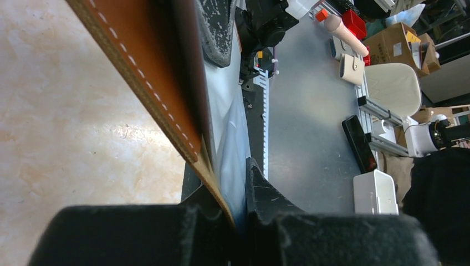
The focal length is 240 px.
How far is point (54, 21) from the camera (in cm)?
31.3
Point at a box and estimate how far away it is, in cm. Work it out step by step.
Location: (431, 61)
Endpoints: (424, 33), (434, 71)
Span in pixels = sqrt((434 - 424)**2 + (71 - 33)**2) = 39 px
Real span ~ 52.5 cm
Depth = focal length * real span / span in pixels = 240 * 52.5 / 39 = 323.1 cm
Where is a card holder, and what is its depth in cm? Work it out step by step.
Location: (351, 64)
Endpoints: (350, 82), (353, 56)
Span in pixels = sqrt((353 - 350)**2 + (82 - 56)**2) = 26 px
Real span ~ 8.2 cm
Depth = focal length * real span / span in pixels = 240 * 8.2 / 26 = 75.7 cm
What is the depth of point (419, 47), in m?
2.819
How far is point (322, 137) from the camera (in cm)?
60.1
